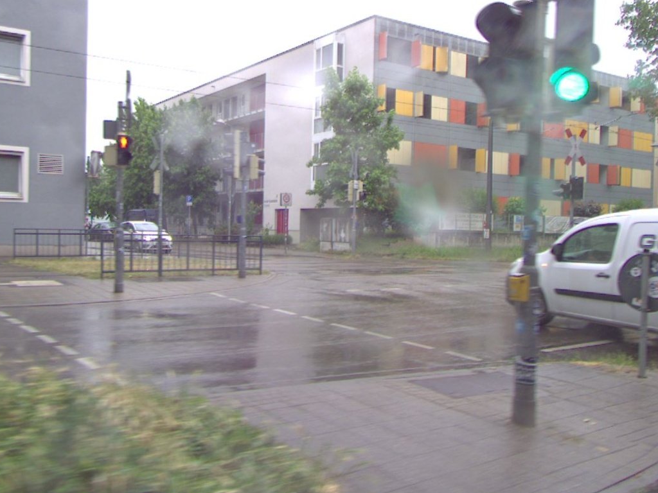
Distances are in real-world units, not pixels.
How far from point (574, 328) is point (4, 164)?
18214 millimetres

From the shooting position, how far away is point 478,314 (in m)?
10.5

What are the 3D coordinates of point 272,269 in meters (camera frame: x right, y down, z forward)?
(-1.50, 0.57, 16.36)

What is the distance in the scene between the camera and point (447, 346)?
7860mm

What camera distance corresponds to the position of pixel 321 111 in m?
31.9

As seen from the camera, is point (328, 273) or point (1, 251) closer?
point (328, 273)

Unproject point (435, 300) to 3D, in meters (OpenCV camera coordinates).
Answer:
(1.88, 0.94, 11.77)

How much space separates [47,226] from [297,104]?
23166mm

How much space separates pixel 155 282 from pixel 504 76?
29.9 feet

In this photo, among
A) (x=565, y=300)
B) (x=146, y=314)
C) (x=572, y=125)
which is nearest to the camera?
(x=146, y=314)

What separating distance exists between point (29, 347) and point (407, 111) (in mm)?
24760

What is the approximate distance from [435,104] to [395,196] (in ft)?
31.3

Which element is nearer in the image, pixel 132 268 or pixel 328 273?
pixel 132 268

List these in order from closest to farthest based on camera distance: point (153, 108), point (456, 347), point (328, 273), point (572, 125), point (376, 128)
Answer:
point (456, 347), point (328, 273), point (572, 125), point (376, 128), point (153, 108)

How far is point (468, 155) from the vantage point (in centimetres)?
4178

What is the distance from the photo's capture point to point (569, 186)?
75.9 ft

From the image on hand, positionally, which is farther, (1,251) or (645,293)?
(1,251)

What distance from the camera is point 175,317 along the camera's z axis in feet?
28.1

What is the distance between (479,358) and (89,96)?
18.8 metres

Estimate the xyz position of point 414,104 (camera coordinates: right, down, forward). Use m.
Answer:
(4.88, -7.90, 37.42)

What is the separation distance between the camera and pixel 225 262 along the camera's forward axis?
698 inches

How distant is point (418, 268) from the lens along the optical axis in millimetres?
18092

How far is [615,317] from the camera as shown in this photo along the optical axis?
29.8 feet
